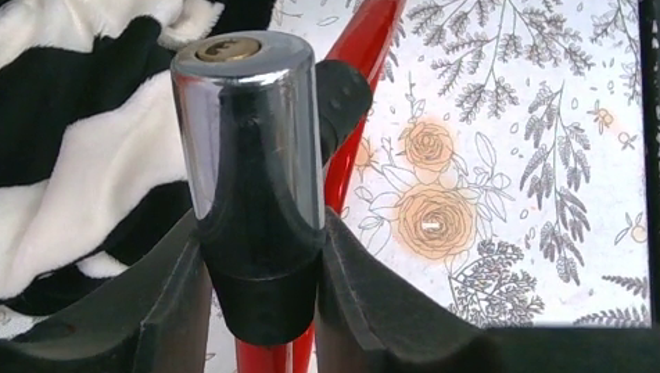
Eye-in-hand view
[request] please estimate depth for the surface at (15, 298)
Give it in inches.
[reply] About 10.7 in from the camera.
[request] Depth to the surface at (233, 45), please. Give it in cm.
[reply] 10.1 cm from the camera.
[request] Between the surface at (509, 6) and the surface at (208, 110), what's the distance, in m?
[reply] ~0.303 m
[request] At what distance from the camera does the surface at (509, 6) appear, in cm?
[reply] Close to 35.4 cm.
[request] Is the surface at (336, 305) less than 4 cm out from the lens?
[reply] no
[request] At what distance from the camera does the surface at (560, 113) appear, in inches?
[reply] Depth: 13.3 in.
